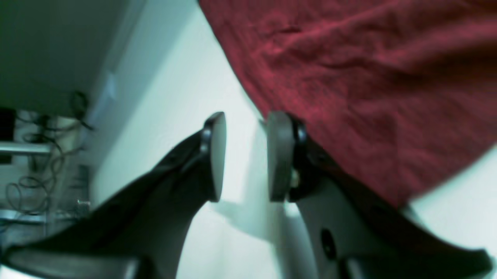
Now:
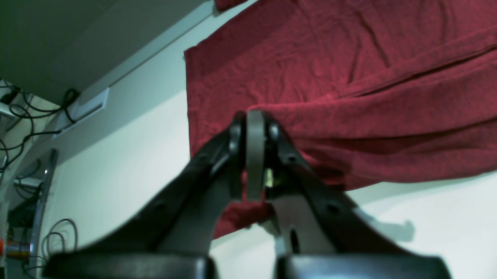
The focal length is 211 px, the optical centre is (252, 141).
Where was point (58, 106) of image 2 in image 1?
[74, 119]
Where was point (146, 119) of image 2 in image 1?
[161, 79]
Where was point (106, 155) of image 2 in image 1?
[129, 148]
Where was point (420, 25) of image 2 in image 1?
out of view
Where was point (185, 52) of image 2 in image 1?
out of view
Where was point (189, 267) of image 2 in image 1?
on the gripper
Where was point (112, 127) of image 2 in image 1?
[127, 112]
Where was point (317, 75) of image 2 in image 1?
out of view
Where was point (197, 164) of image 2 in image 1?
on the gripper
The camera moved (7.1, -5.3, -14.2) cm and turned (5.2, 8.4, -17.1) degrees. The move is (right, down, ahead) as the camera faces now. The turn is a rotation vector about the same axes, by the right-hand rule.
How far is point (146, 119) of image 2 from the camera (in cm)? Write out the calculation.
Same point in image 1: (161, 79)
Lens distortion: small
Without the rotation = (161, 79) rotated by (-5.2, -8.4, 17.1) degrees = (147, 66)
Shift in y = 66 - 119 = -53 px
Pixels from centre = 66 - 141 = -75 px
Depth = (focal length · move down - pixels from centre · move ahead) / shift = (211 · (-5.3) - (-75) · (-14.2)) / (-53) = (-1118.3 - 1065) / (-53) = -2183.3 / (-53) = 41.2 cm
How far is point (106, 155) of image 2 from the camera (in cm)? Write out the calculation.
Same point in image 1: (129, 148)
Lens distortion: small
Without the rotation = (129, 148) rotated by (-5.2, -8.4, 17.1) degrees = (85, 123)
Shift in y = 123 - 155 = -32 px
Pixels from centre = 123 - 141 = -18 px
Depth = (focal length · move down - pixels from centre · move ahead) / shift = (211 · (-5.3) - (-18) · (-14.2)) / (-32) = (-1118.3 - 255.6) / (-32) = -1373.9 / (-32) = 42.9 cm
